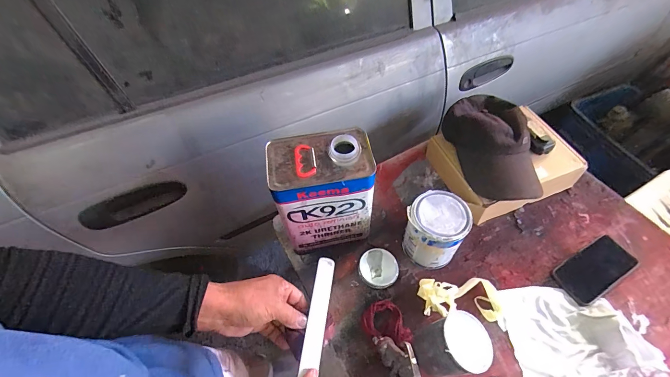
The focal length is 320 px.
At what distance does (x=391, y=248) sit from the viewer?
66.0 cm

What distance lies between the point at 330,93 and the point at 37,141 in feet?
1.720

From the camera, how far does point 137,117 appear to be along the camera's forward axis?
0.577 metres

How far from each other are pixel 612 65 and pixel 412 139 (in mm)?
981

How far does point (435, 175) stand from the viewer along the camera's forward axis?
75.3 cm

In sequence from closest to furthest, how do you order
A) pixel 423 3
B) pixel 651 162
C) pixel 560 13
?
pixel 423 3, pixel 560 13, pixel 651 162

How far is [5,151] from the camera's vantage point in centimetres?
51.6

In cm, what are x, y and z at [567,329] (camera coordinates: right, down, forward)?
(41.0, 24.8, 55.9)

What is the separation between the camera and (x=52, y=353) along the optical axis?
20.0 cm

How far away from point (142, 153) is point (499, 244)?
0.724 m

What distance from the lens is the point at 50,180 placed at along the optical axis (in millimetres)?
550

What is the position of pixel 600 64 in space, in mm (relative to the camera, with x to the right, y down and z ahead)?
(957, -447, 1142)

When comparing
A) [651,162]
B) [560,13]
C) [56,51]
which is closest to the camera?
[56,51]

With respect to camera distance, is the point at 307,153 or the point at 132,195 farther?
the point at 132,195

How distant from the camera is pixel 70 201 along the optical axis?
571 mm

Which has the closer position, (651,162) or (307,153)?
(307,153)

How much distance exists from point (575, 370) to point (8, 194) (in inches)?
38.80

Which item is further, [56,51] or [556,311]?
[556,311]

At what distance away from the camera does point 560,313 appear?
57.2cm

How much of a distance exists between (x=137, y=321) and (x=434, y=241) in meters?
0.436

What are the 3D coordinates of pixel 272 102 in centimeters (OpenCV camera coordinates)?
(-12.4, -17.1, 62.8)

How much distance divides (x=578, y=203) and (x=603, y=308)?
0.236 meters

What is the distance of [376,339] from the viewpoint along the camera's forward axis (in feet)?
1.796
